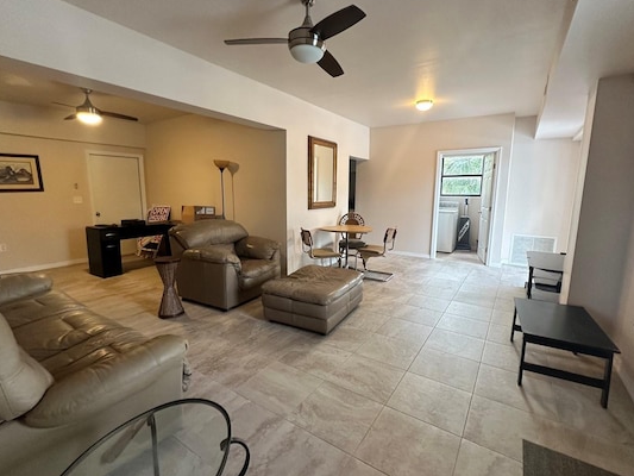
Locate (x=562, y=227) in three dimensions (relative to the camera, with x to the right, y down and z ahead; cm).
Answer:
(423, -18, 513)

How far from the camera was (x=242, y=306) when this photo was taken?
359cm

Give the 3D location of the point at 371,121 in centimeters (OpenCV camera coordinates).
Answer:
(108, -229, 584)

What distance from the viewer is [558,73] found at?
244 centimetres

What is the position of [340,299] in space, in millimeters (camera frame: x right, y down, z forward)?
(237, 611, 2949)

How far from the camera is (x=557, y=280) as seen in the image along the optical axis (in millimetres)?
3630

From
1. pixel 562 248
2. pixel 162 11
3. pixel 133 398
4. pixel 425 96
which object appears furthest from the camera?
pixel 562 248

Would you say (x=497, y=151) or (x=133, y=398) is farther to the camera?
(x=497, y=151)

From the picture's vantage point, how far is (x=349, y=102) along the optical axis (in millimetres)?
4569

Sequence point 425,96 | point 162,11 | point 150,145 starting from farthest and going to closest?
point 150,145, point 425,96, point 162,11

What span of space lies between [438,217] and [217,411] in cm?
576

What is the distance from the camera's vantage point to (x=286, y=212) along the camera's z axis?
435 cm

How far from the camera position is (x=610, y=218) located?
2.46 metres

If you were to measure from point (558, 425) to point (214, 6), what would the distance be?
3632mm

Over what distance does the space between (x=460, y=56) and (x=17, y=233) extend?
6.78m

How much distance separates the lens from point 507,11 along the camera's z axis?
2.18 meters

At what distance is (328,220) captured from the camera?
5491mm

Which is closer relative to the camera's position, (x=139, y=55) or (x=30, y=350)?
(x=30, y=350)

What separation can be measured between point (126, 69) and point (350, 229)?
3406mm

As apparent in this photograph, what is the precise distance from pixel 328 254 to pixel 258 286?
1.28 m

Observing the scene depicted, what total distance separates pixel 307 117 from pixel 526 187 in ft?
13.4

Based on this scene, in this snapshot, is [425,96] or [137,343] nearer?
[137,343]

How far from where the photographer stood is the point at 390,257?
613 cm
